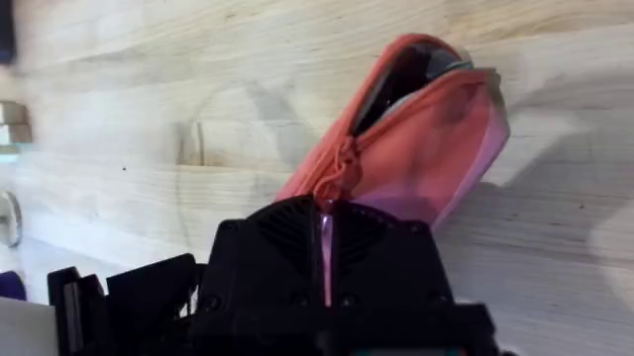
Query: In terms of depth, which comes first from the camera: pixel (15, 221) or pixel (280, 21)? Return JSON.
Result: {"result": "pixel (280, 21)"}
Query: Measure pixel (456, 23) to pixel (97, 264), straight line. Report lengths in centimetres. Roughly is fine. Return JSON.
Result: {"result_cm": 53}
Query: Depth of pixel (329, 41) from the viewer, in centimetres? Roughly is fine. Return JSON.
Result: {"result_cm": 29}
Query: What depth does the camera see pixel (242, 44) at, in centimetres? Roughly is fine. Return JSON.
Result: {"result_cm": 34}
Query: Need to know if pixel (456, 23) is further from the camera than pixel (97, 264). Return JSON.
Result: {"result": false}
Query: depth of pixel (4, 281)
Report lengths in centimetres. Roughly is fine. Return JSON.
Result: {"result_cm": 64}
